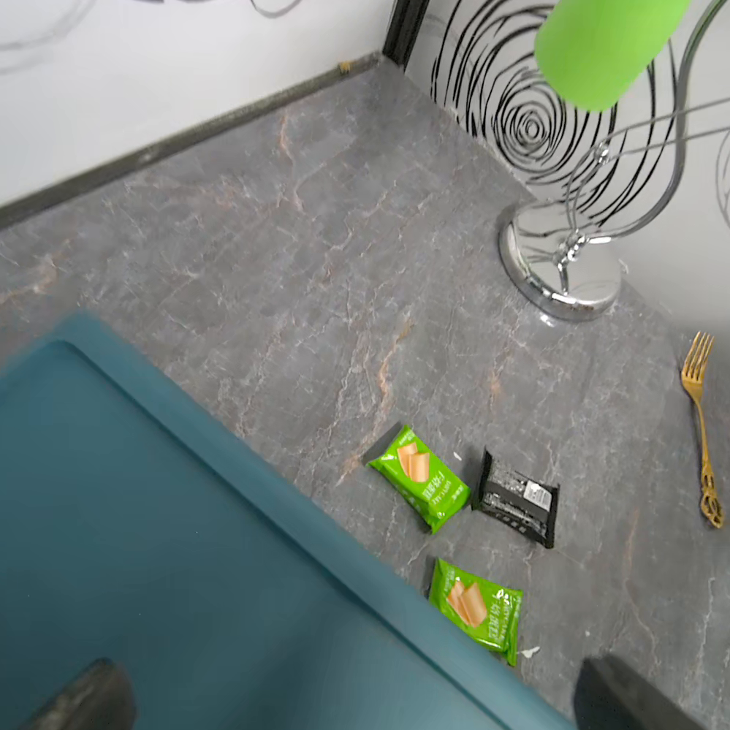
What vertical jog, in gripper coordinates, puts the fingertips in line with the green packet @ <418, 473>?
It's 13.8 cm down in the gripper's frame.
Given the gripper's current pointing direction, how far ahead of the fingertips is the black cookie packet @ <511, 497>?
26.4 cm from the fingertips.
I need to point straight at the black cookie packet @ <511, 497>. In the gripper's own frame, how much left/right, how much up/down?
It's 13.0 cm right and 16.0 cm down.
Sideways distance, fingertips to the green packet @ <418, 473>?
Should be 5.3 cm right.
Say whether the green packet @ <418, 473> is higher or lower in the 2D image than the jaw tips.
In the 2D image, the green packet @ <418, 473> appears higher than the jaw tips.
